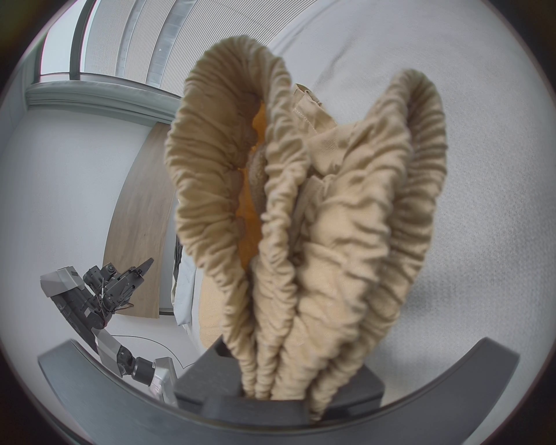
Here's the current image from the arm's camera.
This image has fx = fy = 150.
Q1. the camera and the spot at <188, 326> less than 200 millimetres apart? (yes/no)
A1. no

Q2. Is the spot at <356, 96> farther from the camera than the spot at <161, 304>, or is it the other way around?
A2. spot at <161, 304>

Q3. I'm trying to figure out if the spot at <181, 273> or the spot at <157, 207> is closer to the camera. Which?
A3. spot at <181, 273>

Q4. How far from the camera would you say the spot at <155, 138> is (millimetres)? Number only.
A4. 921

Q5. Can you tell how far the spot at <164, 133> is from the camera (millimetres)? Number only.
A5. 976

